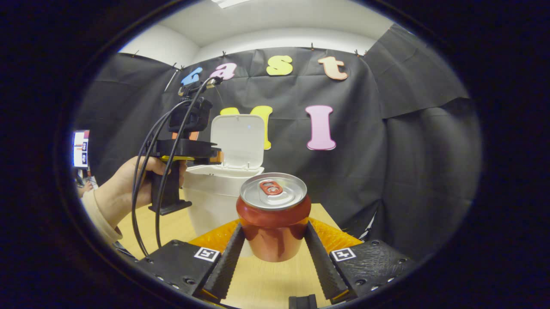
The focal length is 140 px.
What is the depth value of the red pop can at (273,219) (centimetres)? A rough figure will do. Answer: 9 cm.
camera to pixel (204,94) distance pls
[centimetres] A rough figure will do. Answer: 83 cm.
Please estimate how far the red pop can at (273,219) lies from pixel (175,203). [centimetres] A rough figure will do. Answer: 20 cm.
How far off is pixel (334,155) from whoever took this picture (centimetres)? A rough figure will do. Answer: 73 cm.
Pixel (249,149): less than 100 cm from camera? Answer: Yes.
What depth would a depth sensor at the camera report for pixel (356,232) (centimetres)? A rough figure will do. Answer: 71 cm.
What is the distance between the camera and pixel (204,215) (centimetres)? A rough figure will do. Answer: 27 cm.
